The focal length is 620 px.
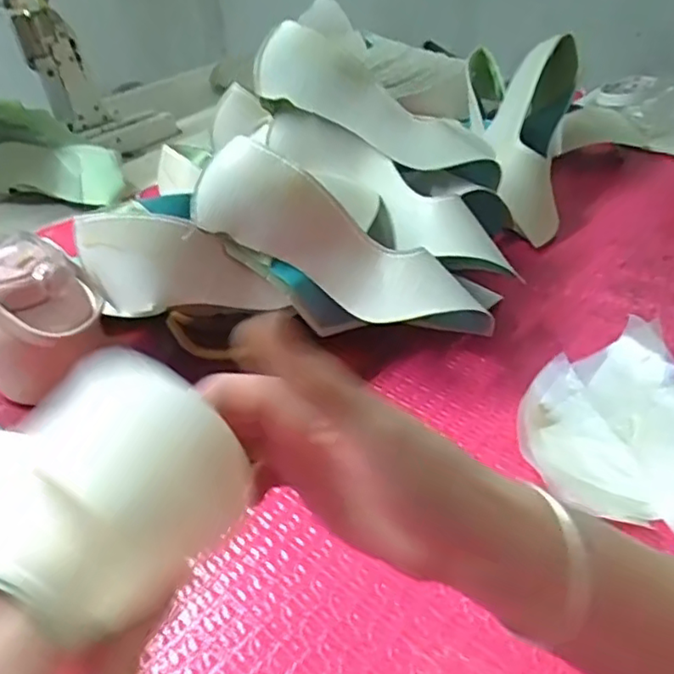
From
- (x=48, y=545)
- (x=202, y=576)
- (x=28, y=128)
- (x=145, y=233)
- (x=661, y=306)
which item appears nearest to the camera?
(x=48, y=545)

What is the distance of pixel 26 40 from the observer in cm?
90.1

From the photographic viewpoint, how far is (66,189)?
77.9cm

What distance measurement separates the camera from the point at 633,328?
1.773ft

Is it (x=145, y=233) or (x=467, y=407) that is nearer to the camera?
(x=145, y=233)

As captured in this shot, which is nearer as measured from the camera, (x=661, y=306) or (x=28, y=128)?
(x=661, y=306)

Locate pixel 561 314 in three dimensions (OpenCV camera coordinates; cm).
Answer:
(22.7, -2.3, 63.0)

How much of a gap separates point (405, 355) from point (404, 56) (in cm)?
58.7

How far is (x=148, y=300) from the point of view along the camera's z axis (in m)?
0.492

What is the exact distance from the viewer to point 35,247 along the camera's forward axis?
500 millimetres

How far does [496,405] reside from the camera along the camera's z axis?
53.7 centimetres

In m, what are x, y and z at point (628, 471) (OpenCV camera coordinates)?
(0.220, 0.102, 0.471)

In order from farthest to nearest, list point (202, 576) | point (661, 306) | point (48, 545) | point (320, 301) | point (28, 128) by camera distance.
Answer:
1. point (28, 128)
2. point (661, 306)
3. point (320, 301)
4. point (202, 576)
5. point (48, 545)

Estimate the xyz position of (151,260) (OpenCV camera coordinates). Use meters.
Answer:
(-0.144, -0.059, 0.482)

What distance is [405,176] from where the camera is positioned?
0.584 m

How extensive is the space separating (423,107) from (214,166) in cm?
60.8

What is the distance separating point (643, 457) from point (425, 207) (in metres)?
0.275

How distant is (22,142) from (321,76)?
0.405 m

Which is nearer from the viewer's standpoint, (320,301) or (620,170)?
(320,301)

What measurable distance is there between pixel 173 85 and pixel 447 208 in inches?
34.89

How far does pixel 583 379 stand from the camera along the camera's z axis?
546 mm

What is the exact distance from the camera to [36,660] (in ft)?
0.440

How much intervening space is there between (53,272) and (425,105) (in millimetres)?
714
